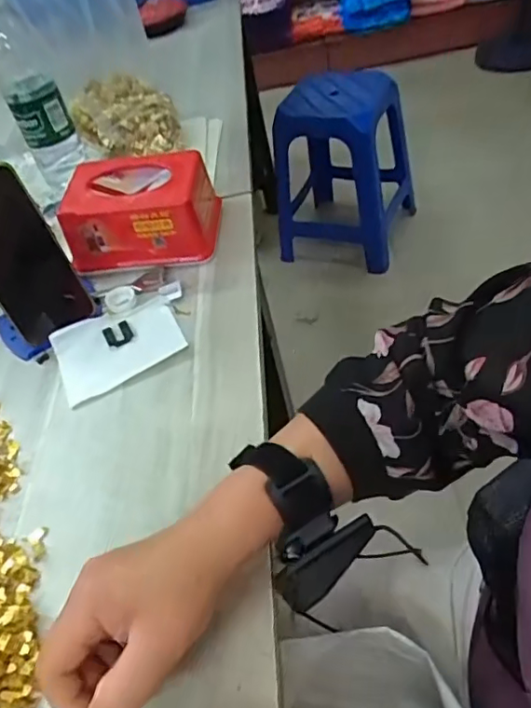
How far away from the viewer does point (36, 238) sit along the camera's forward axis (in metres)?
0.547

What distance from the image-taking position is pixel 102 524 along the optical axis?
412 mm

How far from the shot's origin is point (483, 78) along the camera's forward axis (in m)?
1.691

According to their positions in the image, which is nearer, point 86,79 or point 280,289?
point 86,79

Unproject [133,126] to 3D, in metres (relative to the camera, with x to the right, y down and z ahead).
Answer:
(-0.179, -0.308, 0.787)

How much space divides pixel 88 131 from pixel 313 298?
0.937 metres

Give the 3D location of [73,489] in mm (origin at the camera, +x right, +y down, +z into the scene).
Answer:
(-150, 106, 439)

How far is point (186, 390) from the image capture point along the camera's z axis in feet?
1.602

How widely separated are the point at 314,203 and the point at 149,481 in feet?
5.558

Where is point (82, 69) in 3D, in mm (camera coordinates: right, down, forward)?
(-244, -378, 777)

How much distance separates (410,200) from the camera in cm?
178.8

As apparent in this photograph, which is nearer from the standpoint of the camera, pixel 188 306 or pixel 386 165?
pixel 188 306

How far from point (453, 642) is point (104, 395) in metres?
0.360

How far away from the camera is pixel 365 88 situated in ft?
4.882

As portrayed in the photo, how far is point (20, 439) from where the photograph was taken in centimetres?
48.7

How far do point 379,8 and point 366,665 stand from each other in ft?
5.860

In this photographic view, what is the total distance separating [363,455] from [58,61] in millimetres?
658

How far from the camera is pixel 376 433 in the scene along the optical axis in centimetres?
34.1

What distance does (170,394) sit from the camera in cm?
48.6

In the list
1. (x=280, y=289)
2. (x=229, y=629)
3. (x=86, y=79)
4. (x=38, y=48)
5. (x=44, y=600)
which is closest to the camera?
(x=229, y=629)

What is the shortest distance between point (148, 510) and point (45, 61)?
0.600m

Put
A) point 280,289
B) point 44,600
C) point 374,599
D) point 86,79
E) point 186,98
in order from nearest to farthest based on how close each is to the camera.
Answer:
1. point 44,600
2. point 374,599
3. point 86,79
4. point 186,98
5. point 280,289

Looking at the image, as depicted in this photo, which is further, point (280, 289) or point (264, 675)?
point (280, 289)
